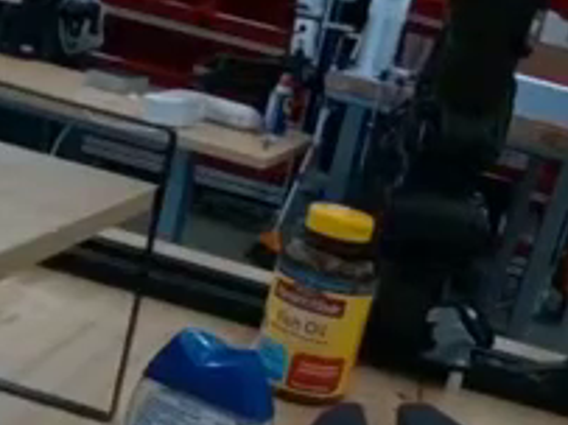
| the point at column 351, row 104 range from camera | 2.62 m |
| the point at column 256, row 149 depth estimate | 2.38 m |
| measured depth of the point at column 174, row 281 | 0.80 m |
